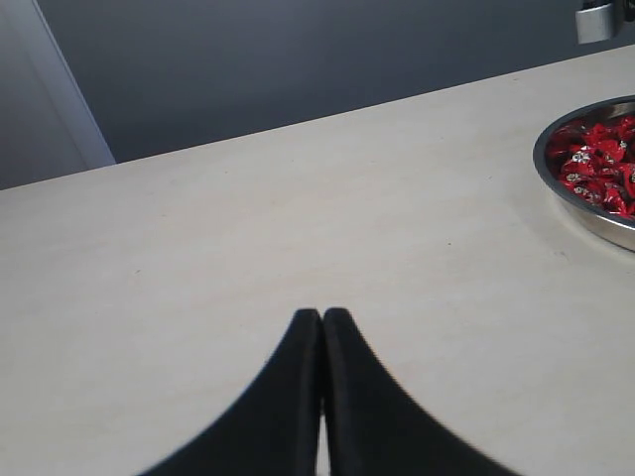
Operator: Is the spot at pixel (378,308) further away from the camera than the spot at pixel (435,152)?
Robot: no
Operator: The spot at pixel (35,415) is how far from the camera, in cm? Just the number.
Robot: 34.5
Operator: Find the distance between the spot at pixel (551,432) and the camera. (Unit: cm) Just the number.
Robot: 27.2
